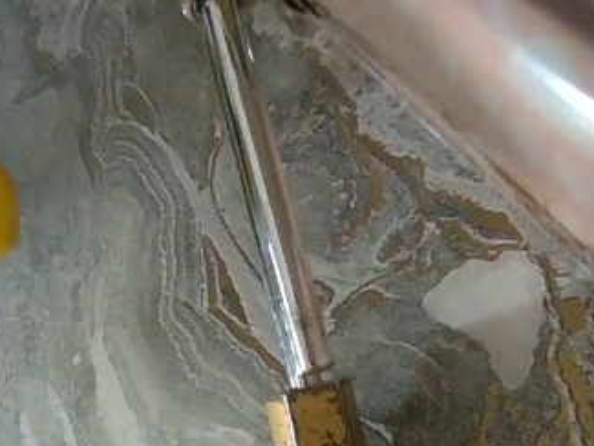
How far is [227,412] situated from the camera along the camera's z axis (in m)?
0.130

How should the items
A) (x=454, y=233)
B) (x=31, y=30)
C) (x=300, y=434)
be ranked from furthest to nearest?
(x=31, y=30) → (x=454, y=233) → (x=300, y=434)

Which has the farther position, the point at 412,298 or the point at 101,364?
the point at 101,364

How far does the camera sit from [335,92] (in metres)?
0.138

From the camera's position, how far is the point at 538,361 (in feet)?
0.344

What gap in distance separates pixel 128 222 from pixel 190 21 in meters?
0.047

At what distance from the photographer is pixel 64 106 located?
0.581ft

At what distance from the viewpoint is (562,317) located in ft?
0.344

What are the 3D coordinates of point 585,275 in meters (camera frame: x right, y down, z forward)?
(0.044, 0.008, 0.105)

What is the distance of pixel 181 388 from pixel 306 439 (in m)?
0.050

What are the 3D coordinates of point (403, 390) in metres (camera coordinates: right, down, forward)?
(0.017, 0.027, 0.114)

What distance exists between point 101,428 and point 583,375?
94mm

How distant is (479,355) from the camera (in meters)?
0.109

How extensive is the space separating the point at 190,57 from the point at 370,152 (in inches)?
2.05

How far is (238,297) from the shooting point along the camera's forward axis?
0.136m

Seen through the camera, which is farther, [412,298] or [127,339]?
[127,339]

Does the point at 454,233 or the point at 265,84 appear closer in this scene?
the point at 454,233

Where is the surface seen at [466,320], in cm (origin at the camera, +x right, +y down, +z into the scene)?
(2.7, 1.6, 11.2)

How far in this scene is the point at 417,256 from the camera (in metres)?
0.120

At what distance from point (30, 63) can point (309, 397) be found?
0.133 m

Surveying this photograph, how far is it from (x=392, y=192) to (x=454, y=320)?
26 mm

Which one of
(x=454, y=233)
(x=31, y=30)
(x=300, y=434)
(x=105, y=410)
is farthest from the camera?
(x=31, y=30)

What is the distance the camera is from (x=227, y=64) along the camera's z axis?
126 millimetres
